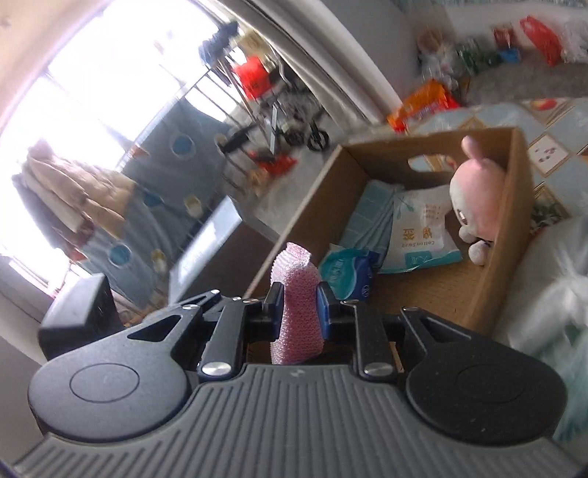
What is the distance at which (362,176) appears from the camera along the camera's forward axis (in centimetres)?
48.3

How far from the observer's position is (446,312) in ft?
0.924

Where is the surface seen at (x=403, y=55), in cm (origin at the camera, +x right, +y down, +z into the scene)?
(64.0, -106.9, 134.3)

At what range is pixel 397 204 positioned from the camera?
413 millimetres

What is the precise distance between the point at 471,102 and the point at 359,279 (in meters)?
1.390

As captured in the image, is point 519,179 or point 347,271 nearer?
point 519,179

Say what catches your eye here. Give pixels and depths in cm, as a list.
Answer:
- white cotton swab packet (419,235): 36.1 cm
- blue tissue pack (349,272): 38.9 cm

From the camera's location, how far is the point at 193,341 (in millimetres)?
75

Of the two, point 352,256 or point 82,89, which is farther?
point 82,89

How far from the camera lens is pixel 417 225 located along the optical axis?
0.367 m

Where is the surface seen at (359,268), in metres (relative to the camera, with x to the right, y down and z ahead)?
(0.086, 0.055, 0.381)

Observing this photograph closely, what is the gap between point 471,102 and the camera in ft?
3.796

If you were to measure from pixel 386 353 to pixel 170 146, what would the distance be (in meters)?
2.547

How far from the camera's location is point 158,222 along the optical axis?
86.06 inches

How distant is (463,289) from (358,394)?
30.3 centimetres

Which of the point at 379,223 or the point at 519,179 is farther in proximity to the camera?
the point at 379,223

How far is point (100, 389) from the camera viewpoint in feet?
0.136

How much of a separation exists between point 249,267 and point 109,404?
129.1cm
